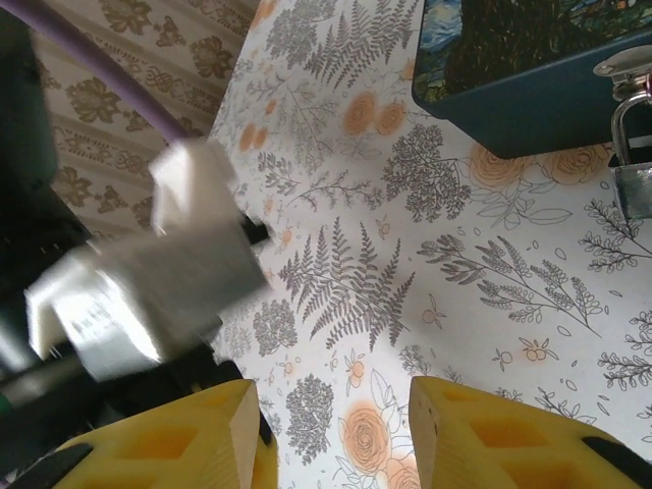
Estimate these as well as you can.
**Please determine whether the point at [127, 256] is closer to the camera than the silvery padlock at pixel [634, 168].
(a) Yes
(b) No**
(a) Yes

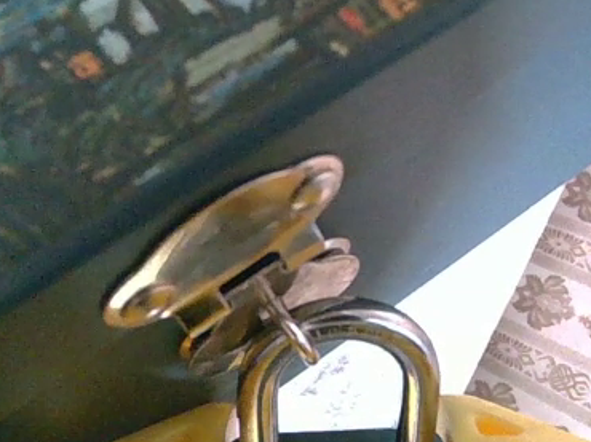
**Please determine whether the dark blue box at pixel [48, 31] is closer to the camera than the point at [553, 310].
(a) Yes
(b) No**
(a) Yes

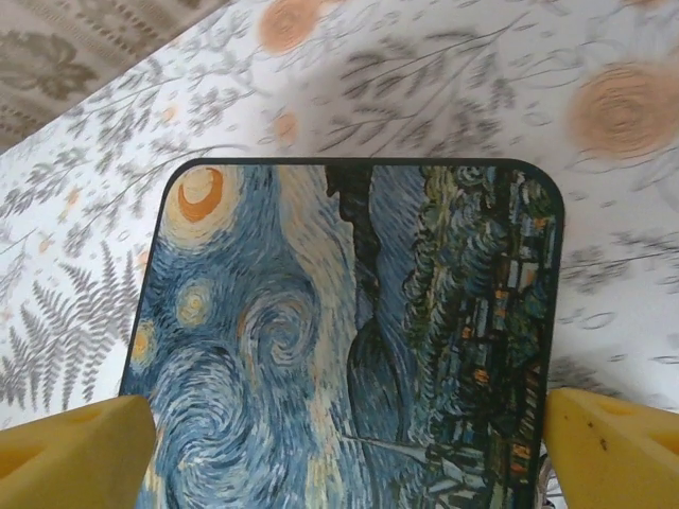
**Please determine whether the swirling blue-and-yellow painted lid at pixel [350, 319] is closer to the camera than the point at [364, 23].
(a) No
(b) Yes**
(b) Yes

